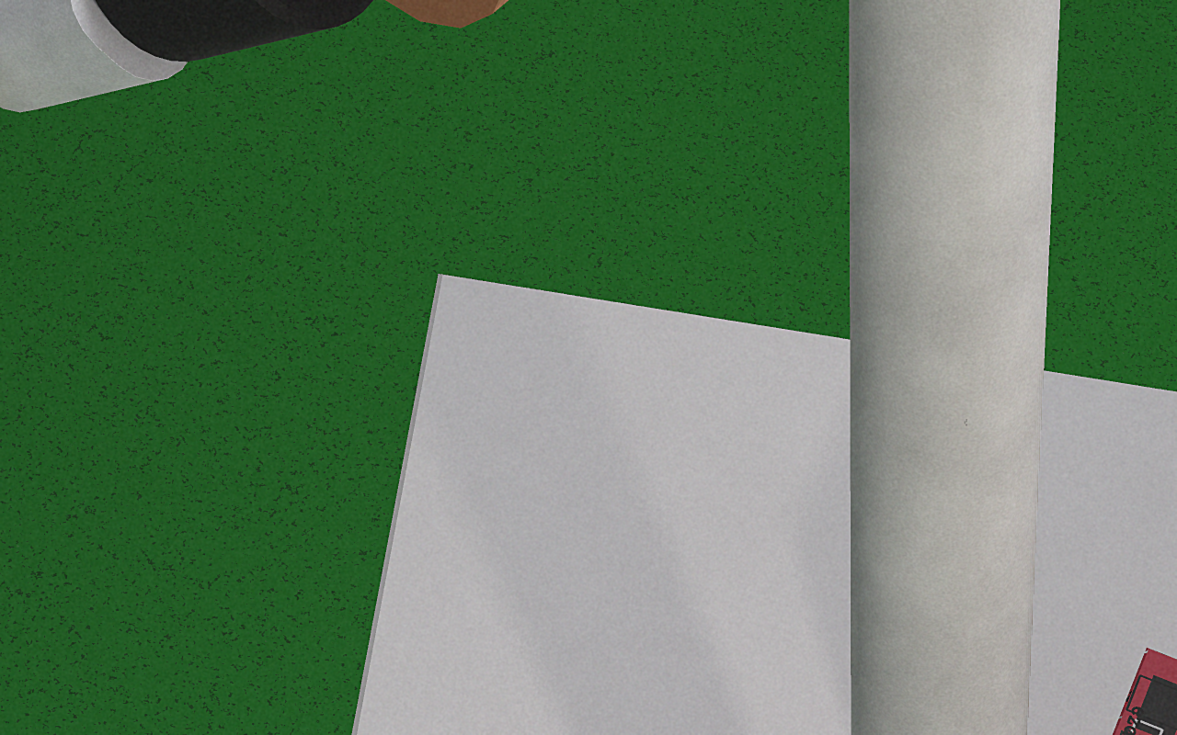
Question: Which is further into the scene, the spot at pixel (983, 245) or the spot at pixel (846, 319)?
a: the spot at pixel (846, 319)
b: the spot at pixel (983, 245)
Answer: a

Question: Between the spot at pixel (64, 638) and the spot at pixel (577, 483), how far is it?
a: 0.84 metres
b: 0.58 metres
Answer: a

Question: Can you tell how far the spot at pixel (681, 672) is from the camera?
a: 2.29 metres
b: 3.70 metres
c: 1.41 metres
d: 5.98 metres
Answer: c

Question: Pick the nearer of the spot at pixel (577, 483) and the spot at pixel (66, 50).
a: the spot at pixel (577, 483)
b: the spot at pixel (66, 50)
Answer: b

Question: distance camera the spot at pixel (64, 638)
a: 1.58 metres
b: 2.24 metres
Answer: b

